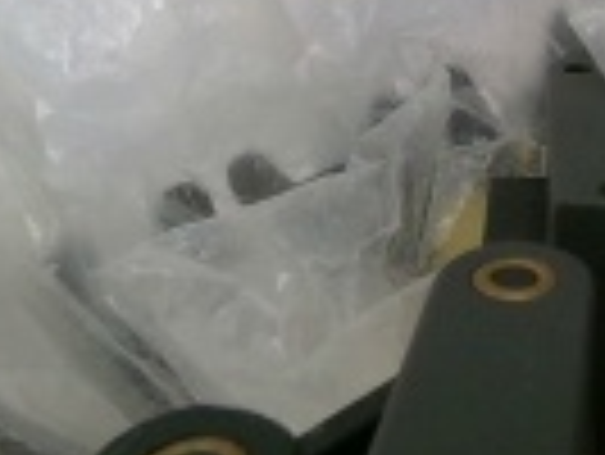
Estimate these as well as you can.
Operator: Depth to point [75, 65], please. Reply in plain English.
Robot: Point [75, 65] sits 13.8 centimeters from the camera.
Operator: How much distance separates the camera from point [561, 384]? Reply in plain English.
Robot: The scene depth at point [561, 384] is 6.2 centimeters.
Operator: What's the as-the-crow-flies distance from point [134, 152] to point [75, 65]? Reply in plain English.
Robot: Going straight from point [134, 152] to point [75, 65] covers 1.6 centimeters.
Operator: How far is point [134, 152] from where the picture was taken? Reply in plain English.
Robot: Point [134, 152] lies at roughly 13.2 centimeters from the camera.
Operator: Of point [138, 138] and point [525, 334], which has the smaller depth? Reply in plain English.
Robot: Measured from the camera, the closer of point [138, 138] and point [525, 334] is point [525, 334].
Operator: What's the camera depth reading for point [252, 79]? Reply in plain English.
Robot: The picture puts point [252, 79] at a depth of 12.9 centimeters.
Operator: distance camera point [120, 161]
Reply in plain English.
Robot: By my estimate, point [120, 161] is 13.2 centimeters from the camera.
